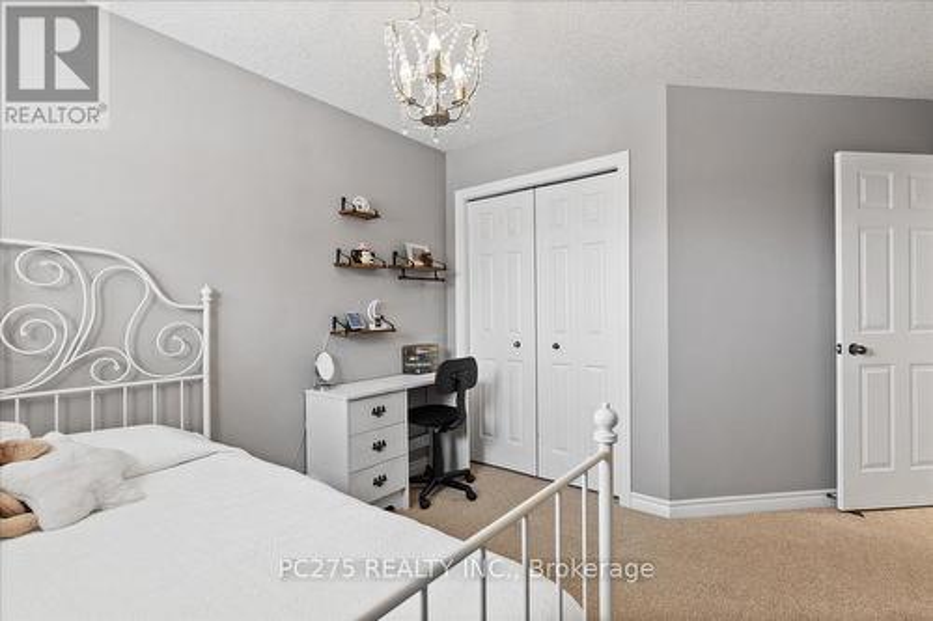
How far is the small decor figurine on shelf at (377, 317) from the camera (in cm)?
307.8
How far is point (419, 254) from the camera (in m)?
3.434
